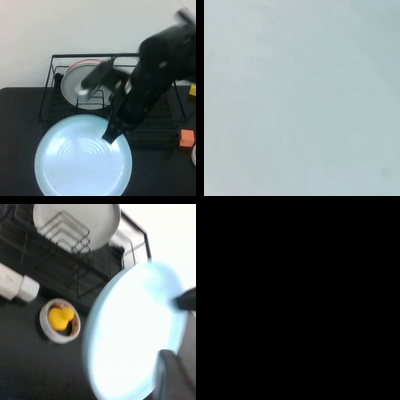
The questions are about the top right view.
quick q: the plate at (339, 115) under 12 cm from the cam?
no
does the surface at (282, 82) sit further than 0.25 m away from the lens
no
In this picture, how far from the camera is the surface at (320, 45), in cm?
15.7
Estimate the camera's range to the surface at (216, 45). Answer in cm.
17.6
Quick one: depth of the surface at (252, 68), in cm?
17.3
